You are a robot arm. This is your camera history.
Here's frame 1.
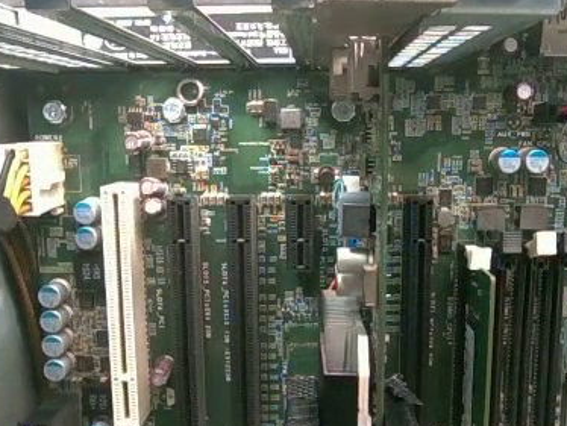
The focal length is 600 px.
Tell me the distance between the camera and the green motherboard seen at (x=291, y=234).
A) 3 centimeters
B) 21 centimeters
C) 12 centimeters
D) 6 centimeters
B
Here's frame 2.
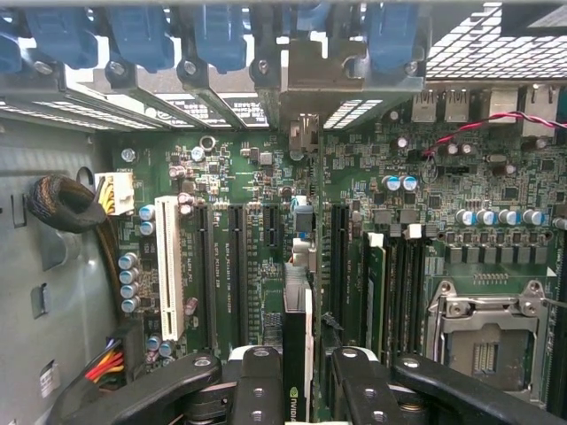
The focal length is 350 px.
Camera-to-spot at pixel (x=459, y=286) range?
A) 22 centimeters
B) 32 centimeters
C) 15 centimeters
A
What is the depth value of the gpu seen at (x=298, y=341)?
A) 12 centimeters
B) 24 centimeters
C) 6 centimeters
A
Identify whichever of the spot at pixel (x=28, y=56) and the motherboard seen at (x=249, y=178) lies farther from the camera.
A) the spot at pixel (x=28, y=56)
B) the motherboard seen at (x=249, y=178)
B
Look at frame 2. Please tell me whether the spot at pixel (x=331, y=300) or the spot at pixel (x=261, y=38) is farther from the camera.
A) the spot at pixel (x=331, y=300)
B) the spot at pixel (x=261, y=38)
A
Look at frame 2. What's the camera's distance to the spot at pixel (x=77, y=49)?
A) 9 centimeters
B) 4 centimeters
A
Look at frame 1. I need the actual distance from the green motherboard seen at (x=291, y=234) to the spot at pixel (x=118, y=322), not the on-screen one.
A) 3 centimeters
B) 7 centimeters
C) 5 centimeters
B
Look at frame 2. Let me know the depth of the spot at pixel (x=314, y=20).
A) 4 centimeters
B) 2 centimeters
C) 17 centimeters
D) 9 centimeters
D
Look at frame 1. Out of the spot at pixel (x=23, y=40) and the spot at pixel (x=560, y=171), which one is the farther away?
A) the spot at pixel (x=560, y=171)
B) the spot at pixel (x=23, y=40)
A
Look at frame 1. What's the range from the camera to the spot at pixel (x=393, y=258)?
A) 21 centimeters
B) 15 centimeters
A
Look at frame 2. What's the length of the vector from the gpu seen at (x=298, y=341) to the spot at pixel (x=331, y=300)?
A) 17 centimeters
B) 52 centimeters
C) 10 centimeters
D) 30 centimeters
C
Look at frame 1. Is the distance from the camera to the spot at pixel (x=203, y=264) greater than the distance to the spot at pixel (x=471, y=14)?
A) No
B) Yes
B
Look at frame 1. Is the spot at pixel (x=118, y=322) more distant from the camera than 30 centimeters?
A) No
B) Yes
A
